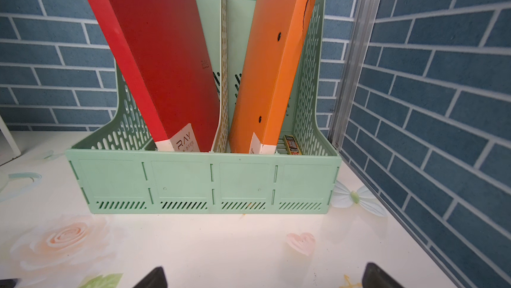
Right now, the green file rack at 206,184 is 177 mm from the gripper tips.
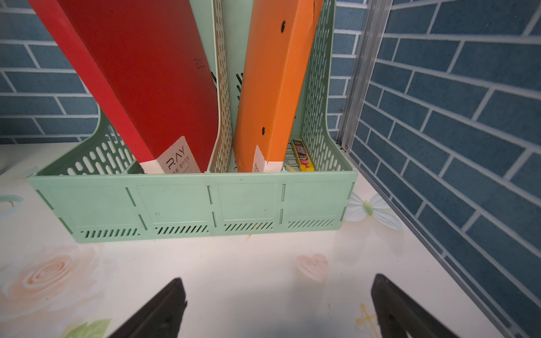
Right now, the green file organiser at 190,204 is 149 mm from the gripper tips.
